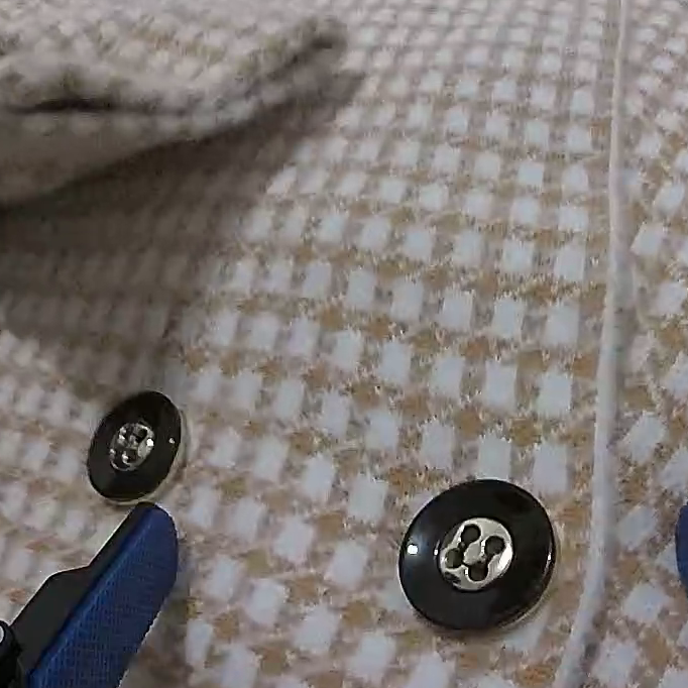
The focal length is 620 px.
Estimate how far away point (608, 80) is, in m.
0.150
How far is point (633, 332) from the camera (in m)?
0.116
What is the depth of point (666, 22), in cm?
16.9
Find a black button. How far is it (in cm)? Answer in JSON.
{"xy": [481, 549], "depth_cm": 9.5}
